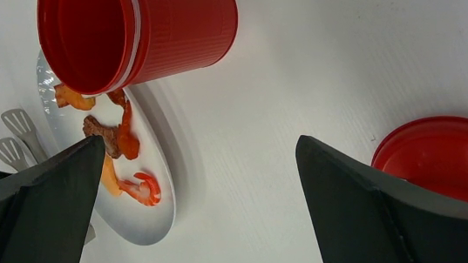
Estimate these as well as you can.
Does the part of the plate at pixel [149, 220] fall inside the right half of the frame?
No
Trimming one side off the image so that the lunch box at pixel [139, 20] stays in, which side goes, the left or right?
Right
